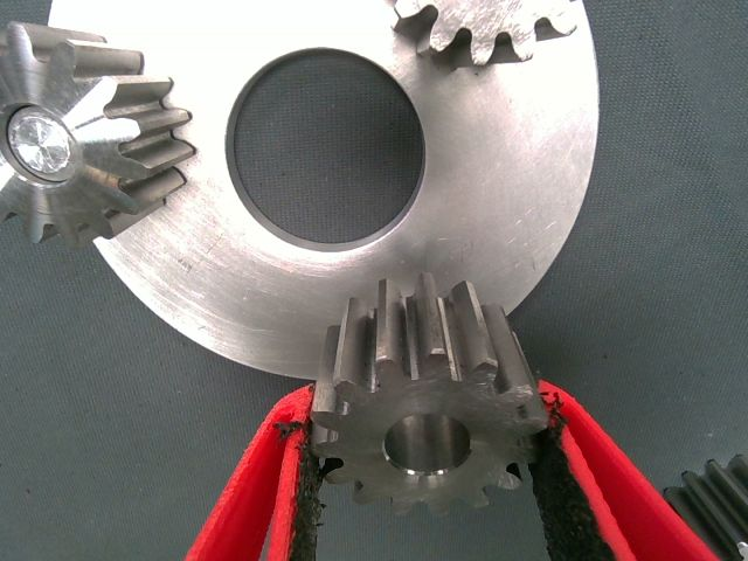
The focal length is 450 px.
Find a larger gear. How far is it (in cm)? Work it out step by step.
Location: (427, 408)
Opposite edges: (319, 374), (546, 419)
Span in pixels = √((546 − 319)² + (419 − 374)²) = 231 px
True span ≈ 4.1 cm
Distance from the camera = focal length × true span / span in pixels = 450 × 4.1 / 231 = 8.0 cm
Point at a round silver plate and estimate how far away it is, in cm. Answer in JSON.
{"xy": [255, 292], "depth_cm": 12.9}
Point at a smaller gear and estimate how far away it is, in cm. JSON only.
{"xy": [486, 18], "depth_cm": 7.8}
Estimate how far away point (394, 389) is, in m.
0.07
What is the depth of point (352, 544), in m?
0.19
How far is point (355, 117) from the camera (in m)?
0.12
